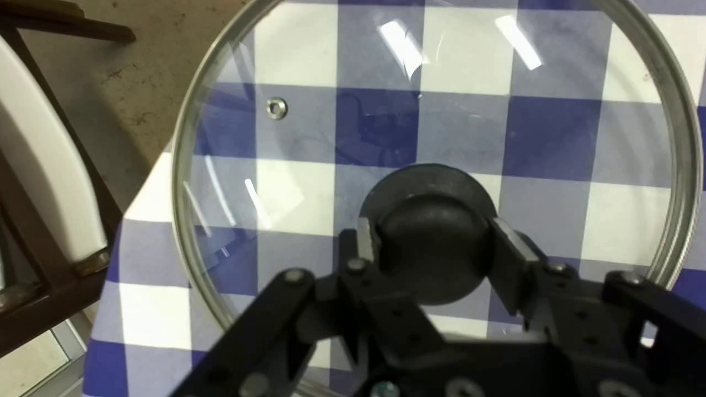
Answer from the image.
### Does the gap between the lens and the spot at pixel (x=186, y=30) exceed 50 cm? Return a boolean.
true

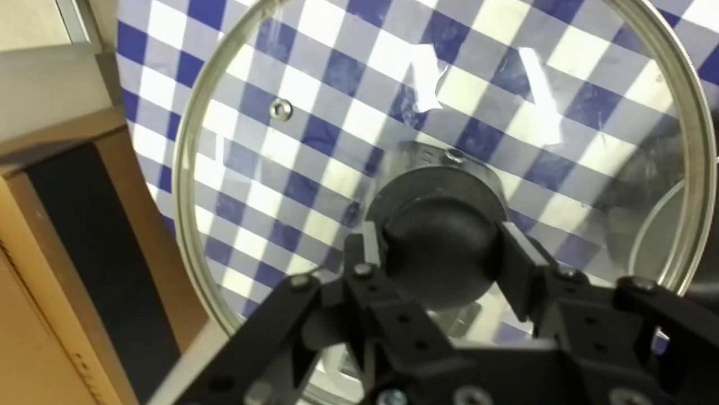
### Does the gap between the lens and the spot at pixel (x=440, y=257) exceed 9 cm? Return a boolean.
true

